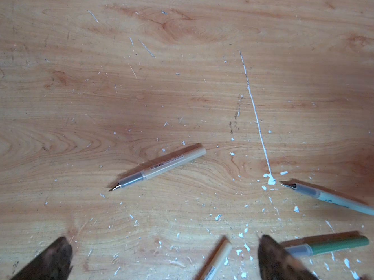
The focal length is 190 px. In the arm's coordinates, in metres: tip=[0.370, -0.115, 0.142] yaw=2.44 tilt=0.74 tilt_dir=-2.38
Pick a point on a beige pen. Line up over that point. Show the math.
Beige pen: at (204, 277)
Going straight down, the gripper lands at: (148, 217)
Offset right in the picture ≈ 0.060 m
Offset up in the picture ≈ -0.057 m
Picture right, in the arm's axes = (cos(yaw), sin(yaw)) = (cos(2.44), sin(2.44)) = (-0.764, 0.645)
Picture up, in the arm's axes = (-sin(yaw), cos(yaw)) = (-0.645, -0.764)
Move = offset right × picture right + offset up × picture up = 0.060 × (-0.764, 0.645) + (-0.057) × (-0.645, -0.764) = (-0.009, 0.082) m
Goal = tip + move = (0.370, -0.115) + (-0.009, 0.082) = (0.361, -0.033) m
Length of the move = √((-0.009)² + 0.082²) = 0.082 m
Already lined up (within 0.02 m)? 0.082 ≥ 0.02, so no
